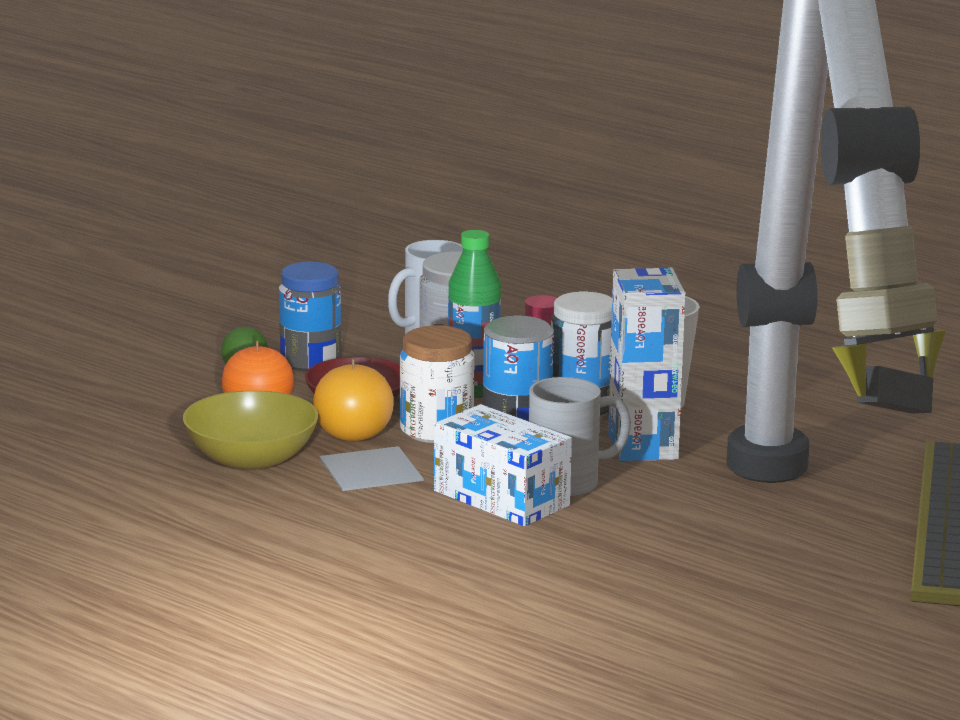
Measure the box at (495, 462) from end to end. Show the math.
True span ≈ 14.5 cm
Endpoints: (434, 440), (569, 489)
Apparent span = √((569 − 434)² + (489 − 440)²) = 144 px
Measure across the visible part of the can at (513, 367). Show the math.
True span ≈ 7.3 cm
Endpoints: (483, 367), (552, 369)
Apparent span = √((552 − 483)² + (369 − 367)²) = 69 px
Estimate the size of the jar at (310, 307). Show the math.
True span ≈ 11.7 cm
Endpoints: (310, 262), (310, 367)
Apparent span = 367 − 262 = 105 px
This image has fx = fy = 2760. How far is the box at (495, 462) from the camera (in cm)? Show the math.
Depth = focal length × true span / apparent span = 2760 × 14.5 / 144 = 277.9 cm
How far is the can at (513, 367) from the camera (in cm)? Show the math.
Depth = focal length × true span / apparent span = 2760 × 7.3 / 69 = 292.0 cm
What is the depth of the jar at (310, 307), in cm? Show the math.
Depth = focal length × true span / apparent span = 2760 × 11.7 / 105 = 307.5 cm
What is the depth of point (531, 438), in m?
2.73
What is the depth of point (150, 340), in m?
3.17
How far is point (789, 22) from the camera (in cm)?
260.0
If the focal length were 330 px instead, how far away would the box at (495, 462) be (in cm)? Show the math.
Depth = focal length × true span / apparent span = 330 × 14.5 / 144 = 33.2 cm
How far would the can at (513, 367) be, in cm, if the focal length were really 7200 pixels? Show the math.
Depth = focal length × true span / apparent span = 7200 × 7.3 / 69 = 761.7 cm
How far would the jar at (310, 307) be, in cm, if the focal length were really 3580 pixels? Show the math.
Depth = focal length × true span / apparent span = 3580 × 11.7 / 105 = 398.9 cm
